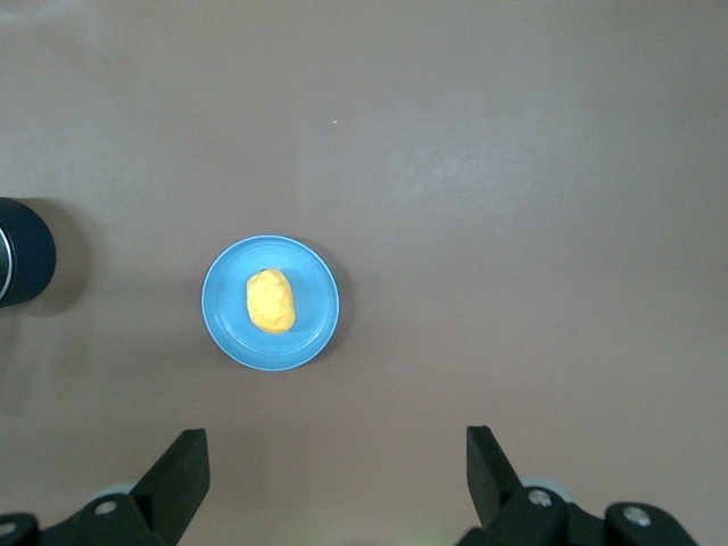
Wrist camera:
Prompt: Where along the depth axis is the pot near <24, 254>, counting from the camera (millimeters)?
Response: Approximately 583 mm

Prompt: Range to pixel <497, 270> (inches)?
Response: Approximately 25.0 in

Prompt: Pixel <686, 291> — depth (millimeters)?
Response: Approximately 633 mm

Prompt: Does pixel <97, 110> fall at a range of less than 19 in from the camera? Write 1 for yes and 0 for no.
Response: 0

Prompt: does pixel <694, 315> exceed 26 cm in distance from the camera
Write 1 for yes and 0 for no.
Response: 1

